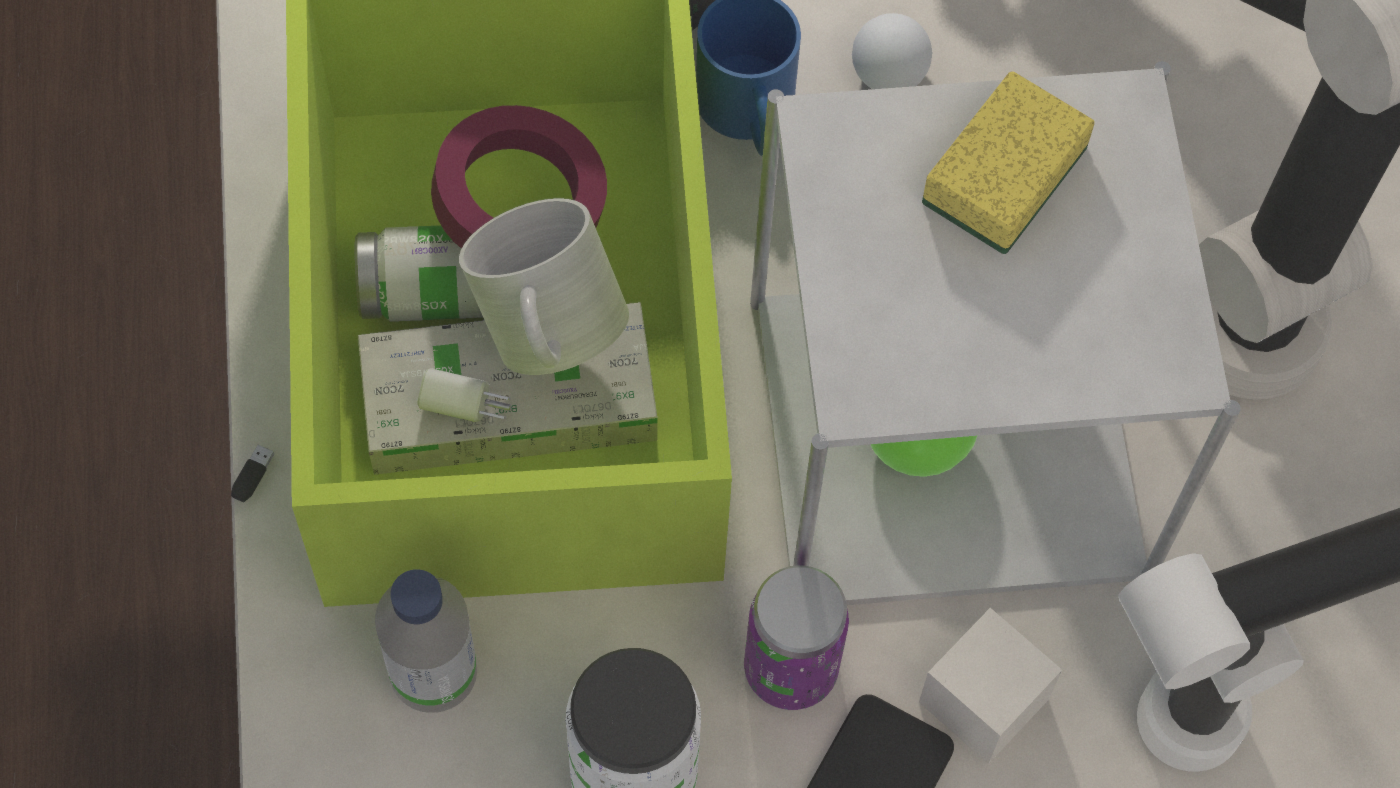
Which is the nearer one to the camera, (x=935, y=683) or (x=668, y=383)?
(x=935, y=683)

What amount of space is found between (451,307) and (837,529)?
296 millimetres

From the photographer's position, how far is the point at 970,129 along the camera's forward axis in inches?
58.26

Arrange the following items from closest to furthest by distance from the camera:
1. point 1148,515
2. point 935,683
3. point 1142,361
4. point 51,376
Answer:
1. point 1142,361
2. point 935,683
3. point 1148,515
4. point 51,376

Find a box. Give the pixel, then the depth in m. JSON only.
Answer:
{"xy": [538, 403], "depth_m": 1.686}

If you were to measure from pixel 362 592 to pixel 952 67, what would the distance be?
0.57 meters

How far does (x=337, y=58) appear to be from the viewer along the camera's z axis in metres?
1.75

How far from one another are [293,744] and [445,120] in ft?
1.52

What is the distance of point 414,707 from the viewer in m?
1.64

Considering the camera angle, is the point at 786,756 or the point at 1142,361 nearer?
the point at 1142,361

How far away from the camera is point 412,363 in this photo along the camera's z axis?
1.70m

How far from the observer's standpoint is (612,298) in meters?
1.62

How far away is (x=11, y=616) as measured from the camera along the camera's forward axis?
233.9 cm

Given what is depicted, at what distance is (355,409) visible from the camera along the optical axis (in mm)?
1724

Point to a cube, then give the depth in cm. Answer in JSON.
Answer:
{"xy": [989, 685], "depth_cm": 159.2}

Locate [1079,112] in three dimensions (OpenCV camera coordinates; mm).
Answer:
(219, -163, 1486)

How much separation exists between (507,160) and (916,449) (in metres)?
0.37

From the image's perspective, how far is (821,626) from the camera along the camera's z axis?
1551mm

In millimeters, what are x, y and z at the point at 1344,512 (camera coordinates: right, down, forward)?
(429, 79, 1710)
